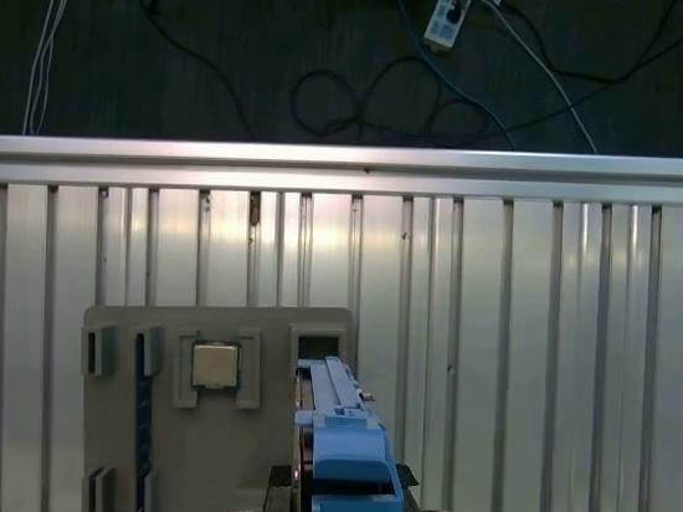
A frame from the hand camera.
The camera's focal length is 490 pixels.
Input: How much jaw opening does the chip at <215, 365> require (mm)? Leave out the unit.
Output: 35
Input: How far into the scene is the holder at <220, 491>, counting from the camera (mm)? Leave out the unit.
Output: 380
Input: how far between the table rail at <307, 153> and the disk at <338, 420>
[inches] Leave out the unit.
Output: 11.4
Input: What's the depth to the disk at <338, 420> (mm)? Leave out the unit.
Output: 135
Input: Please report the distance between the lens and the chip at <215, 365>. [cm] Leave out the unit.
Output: 36.6
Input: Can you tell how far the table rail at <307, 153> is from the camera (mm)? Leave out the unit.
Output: 385
